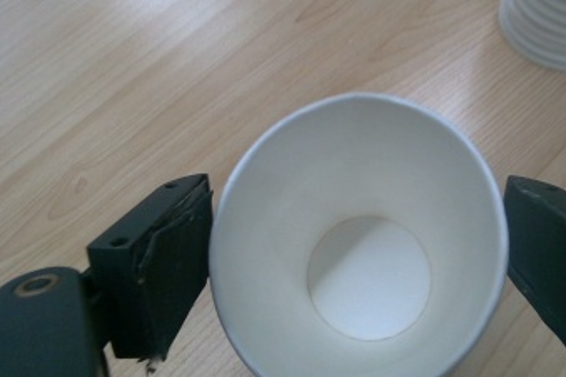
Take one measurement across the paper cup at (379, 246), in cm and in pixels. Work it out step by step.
Actual span ~ 6.9 cm
Endpoints: (211, 246), (506, 246)
Span in pixels = 506 - 211 = 295 px
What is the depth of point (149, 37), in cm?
23.1
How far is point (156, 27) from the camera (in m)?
0.233
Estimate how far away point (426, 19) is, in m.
0.202
